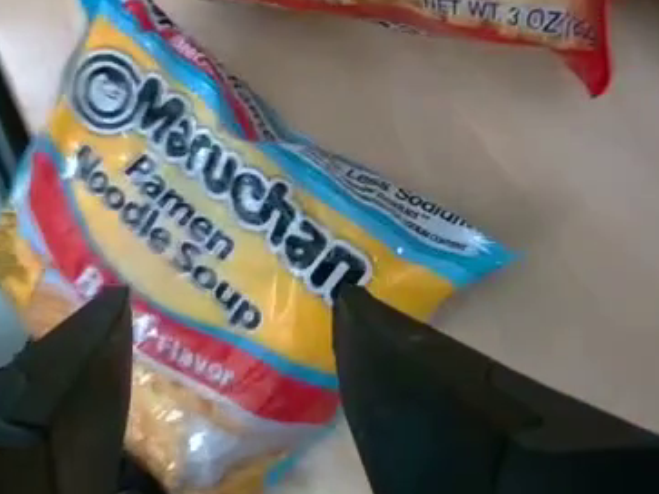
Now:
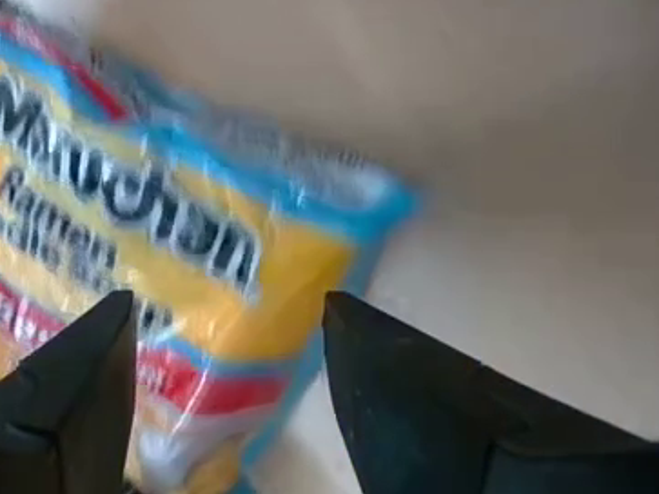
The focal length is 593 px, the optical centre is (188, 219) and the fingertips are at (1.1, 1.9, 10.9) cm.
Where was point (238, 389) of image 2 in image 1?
[301, 401]
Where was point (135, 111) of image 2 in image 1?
[264, 137]
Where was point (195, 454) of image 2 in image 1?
[234, 459]
